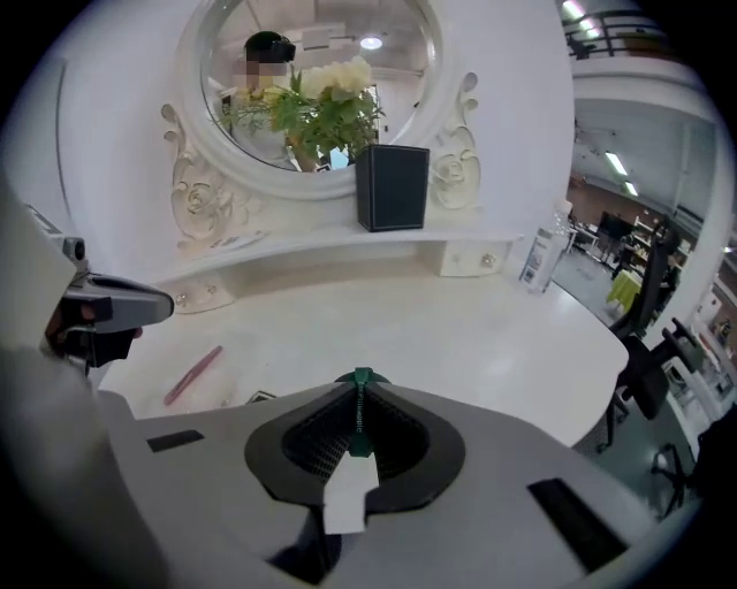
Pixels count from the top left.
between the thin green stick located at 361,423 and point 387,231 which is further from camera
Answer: point 387,231
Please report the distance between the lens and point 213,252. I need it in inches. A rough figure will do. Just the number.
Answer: 9
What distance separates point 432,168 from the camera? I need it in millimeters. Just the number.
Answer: 282
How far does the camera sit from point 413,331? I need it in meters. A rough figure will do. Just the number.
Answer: 0.21
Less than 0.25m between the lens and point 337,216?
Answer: Nope.
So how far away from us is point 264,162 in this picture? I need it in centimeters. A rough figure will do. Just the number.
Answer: 24
